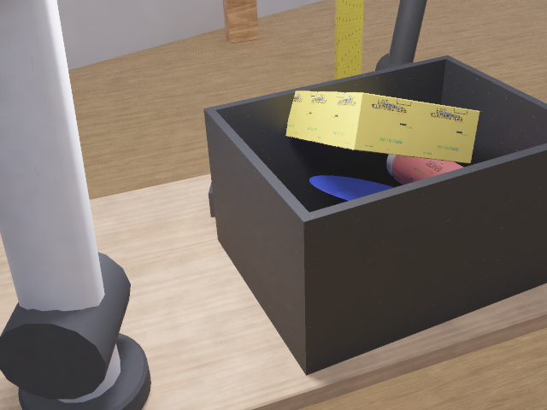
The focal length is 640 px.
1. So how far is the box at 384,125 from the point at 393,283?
~181 millimeters.
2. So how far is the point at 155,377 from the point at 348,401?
~830 millimeters.
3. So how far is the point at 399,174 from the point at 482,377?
~818 millimeters.
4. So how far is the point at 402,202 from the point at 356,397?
~936 millimeters.
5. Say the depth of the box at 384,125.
~722 millimeters.
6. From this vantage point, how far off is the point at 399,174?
~920 millimeters.
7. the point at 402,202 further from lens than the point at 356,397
No.
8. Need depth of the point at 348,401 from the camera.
~1477 millimeters.
